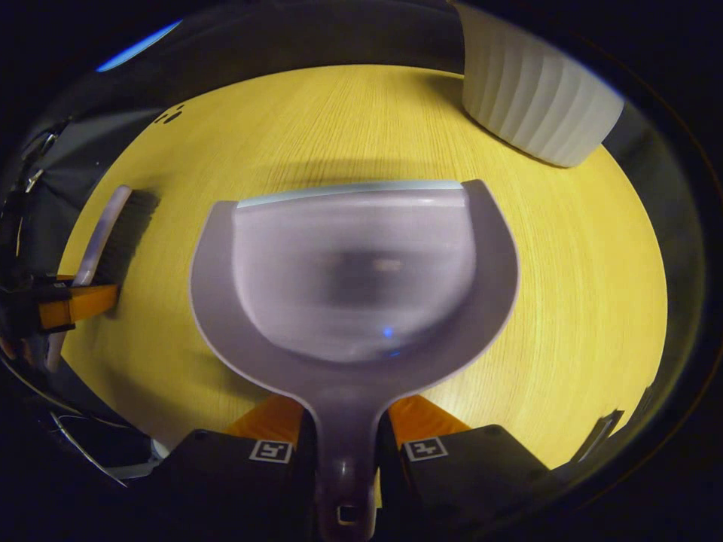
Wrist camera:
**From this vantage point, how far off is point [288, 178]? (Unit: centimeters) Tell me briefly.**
22.8 cm or so.

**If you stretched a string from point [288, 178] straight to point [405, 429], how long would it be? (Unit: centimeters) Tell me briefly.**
Approximately 25.8 cm.

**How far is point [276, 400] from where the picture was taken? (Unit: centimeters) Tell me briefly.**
Maybe 10.7 cm.

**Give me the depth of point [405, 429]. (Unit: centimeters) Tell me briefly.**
Somewhere near 8.2 cm.

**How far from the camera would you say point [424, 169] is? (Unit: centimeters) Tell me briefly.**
That's 22.3 cm.

